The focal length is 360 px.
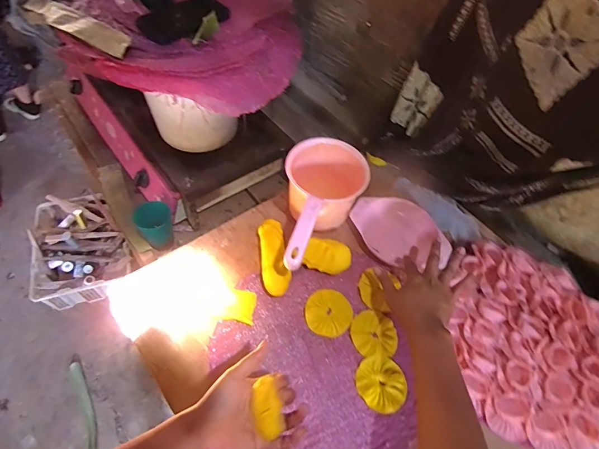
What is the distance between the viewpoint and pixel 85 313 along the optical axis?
1.514 metres

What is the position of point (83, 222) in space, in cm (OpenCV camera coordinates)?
(-92.3, -0.8, 153.8)

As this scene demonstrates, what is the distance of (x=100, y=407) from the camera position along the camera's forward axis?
4.347 feet

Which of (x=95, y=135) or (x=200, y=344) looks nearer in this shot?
(x=200, y=344)

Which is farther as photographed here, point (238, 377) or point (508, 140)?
point (508, 140)

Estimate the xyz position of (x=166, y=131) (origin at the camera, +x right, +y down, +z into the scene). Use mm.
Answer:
(-304, -213, 825)

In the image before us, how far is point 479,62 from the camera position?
23.81 inches

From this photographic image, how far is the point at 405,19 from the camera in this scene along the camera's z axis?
2.820 ft

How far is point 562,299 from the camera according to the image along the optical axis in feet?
2.085

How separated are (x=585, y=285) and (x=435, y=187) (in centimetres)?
37.4

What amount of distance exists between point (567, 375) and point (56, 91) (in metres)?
1.573

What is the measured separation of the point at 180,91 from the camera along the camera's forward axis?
58.1 centimetres

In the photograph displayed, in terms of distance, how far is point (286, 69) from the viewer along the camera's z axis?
690 mm

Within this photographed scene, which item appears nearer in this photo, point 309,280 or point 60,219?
point 309,280

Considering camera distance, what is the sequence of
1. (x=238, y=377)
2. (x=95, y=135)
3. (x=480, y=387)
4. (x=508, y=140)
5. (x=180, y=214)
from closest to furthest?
1. (x=238, y=377)
2. (x=480, y=387)
3. (x=508, y=140)
4. (x=180, y=214)
5. (x=95, y=135)

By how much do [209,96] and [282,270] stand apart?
12.20 inches

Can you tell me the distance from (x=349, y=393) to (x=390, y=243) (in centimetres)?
27.8

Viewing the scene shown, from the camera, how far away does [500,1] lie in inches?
21.17

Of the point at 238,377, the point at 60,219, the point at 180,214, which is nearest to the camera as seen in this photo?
the point at 238,377

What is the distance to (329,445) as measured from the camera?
1.639 ft

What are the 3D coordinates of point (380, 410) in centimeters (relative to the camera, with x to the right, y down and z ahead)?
(11.8, 27.3, 52.8)

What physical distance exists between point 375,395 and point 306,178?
0.375 meters

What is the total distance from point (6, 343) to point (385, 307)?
1.597 meters
